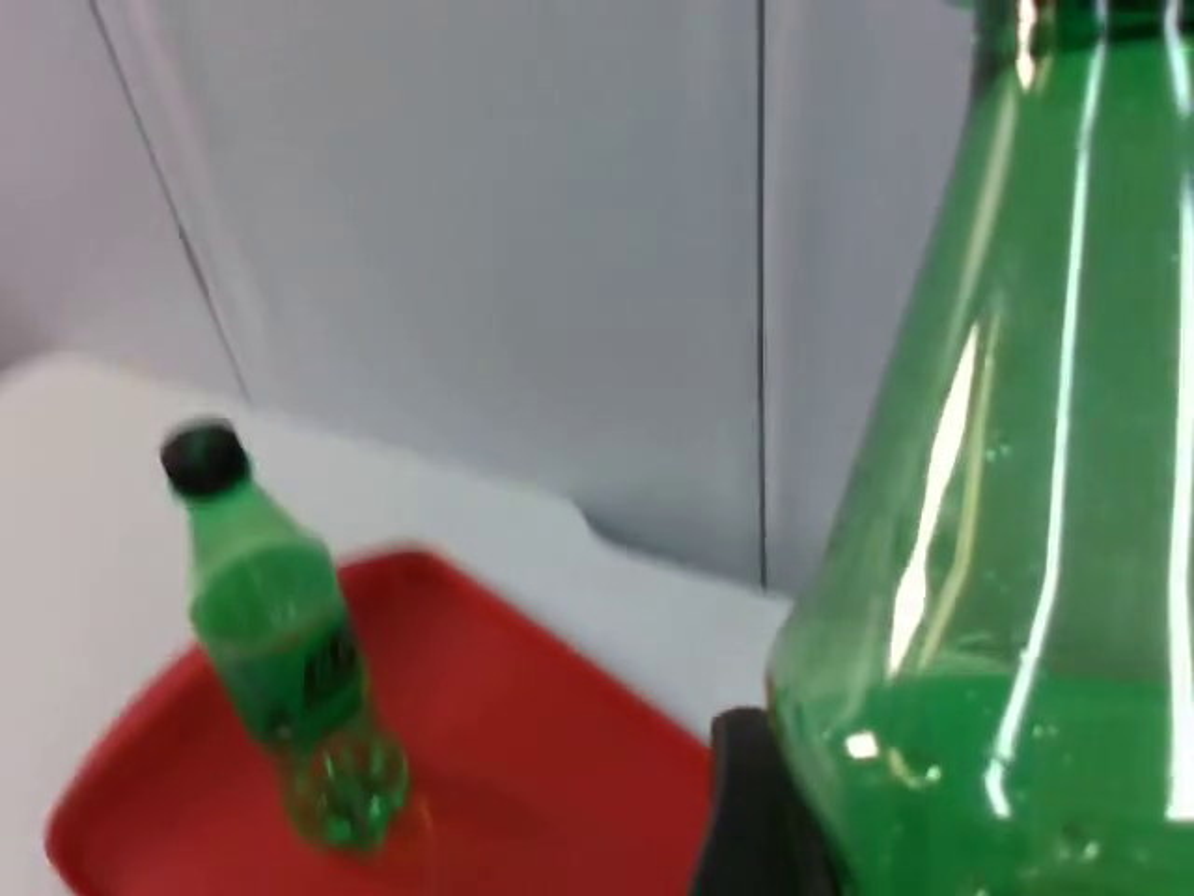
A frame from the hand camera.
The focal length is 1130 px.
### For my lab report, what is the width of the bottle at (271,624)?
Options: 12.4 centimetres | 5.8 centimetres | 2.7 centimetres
5.8 centimetres

